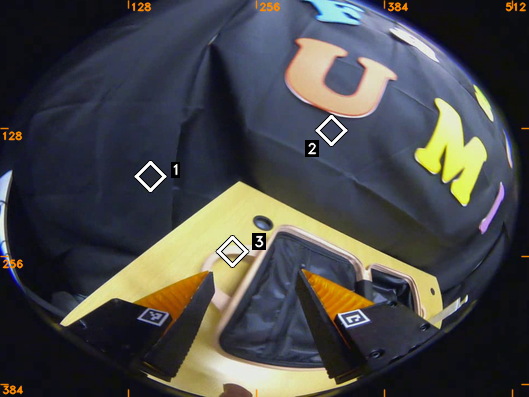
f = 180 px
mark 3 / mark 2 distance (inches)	16.4
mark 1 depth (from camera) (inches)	17.4
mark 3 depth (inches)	11.0
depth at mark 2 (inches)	16.5
